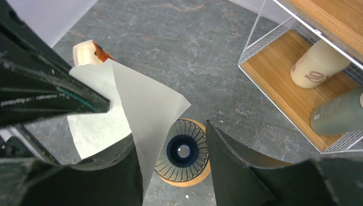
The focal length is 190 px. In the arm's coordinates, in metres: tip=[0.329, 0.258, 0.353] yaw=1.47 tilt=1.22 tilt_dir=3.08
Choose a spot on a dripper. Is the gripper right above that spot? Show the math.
Dripper: pixel (183, 151)
Spot straight below the gripper: (191, 149)
Offset right in the image ~ -0.016 m
Offset up in the image ~ -0.002 m
Image right, in the arm's axes = (cos(yaw), sin(yaw)) = (cos(1.47), sin(1.47)) = (0.101, 0.995)
Image up, in the arm's axes = (-sin(yaw), cos(yaw)) = (-0.995, 0.101)
Move = offset right * image right + offset up * image up = -0.016 * (0.101, 0.995) + (-0.002) * (-0.995, 0.101) = (0.000, -0.016) m
Target = tip + move = (0.329, 0.258) + (0.000, -0.016) = (0.329, 0.242) m
Length of the move = sqrt(0.000**2 + (-0.016)**2) = 0.016 m
Lined up (within 0.02 m)? 0.016 < 0.02, so yes
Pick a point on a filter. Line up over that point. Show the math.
Filter: pixel (146, 112)
Spot straight below the gripper: (191, 149)
Offset right in the image ~ -0.018 m
Offset up in the image ~ 0.003 m
Image right, in the arm's axes = (cos(yaw), sin(yaw)) = (cos(1.47), sin(1.47)) = (0.101, 0.995)
Image up, in the arm's axes = (-sin(yaw), cos(yaw)) = (-0.995, 0.101)
Move = offset right * image right + offset up * image up = -0.018 * (0.101, 0.995) + 0.003 * (-0.995, 0.101) = (-0.005, -0.018) m
Target = tip + move = (0.329, 0.258) + (-0.005, -0.018) = (0.324, 0.240) m
Length of the move = sqrt((-0.005)**2 + (-0.018)**2) = 0.019 m
Lined up before moving (within 0.02 m)? 0.019 < 0.02, so yes
